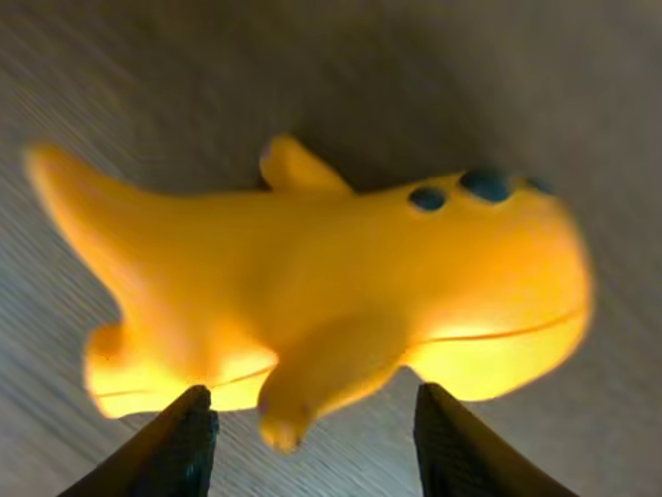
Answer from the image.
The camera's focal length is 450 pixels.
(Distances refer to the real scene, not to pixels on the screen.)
d(pixel (446, 112), pixel (374, 351)) - 4 in
measured distance pixel (526, 316) to pixel (586, 51) - 5 in
pixel (374, 351) observed depth - 4 in
pixel (36, 29) depth (from camera) - 6 in
pixel (586, 51) distance to camera - 7 in
est. distance pixel (53, 351) to pixel (36, 29) - 5 in
pixel (53, 351) range from camera - 6 in
